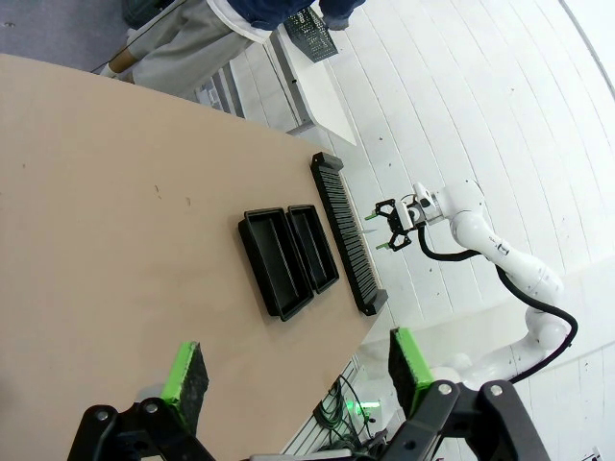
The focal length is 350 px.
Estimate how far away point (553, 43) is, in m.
1.500
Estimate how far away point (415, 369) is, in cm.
10.8
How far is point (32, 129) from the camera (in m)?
0.271
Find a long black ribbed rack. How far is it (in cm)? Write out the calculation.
Location: (370, 298)
Endpoints: (322, 153), (376, 312)
Size in pixels = √((376 − 322)² + (312 − 153)²) = 168 px
Actual size ≈ 47.9 cm
Depth = focal length × actual size ÷ size in pixels = 350 × 47.9 ÷ 168 = 99.8 cm
